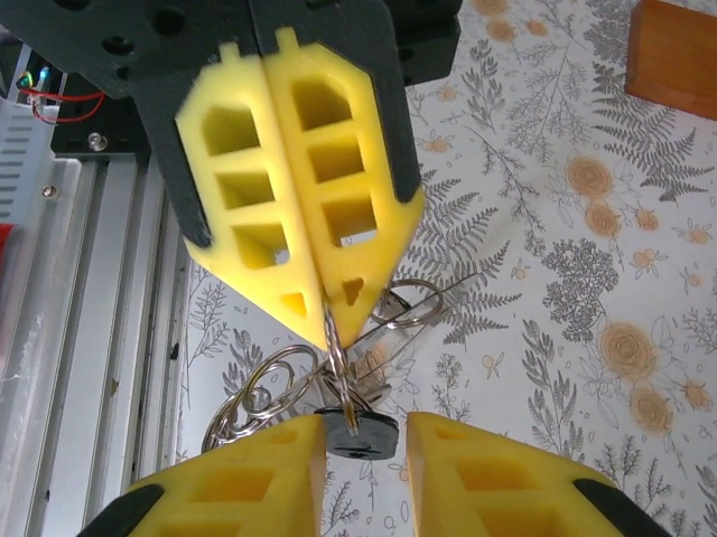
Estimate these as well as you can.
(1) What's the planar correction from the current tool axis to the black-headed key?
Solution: right by 3 mm, down by 13 mm
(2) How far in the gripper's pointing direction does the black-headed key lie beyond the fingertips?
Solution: 10 mm
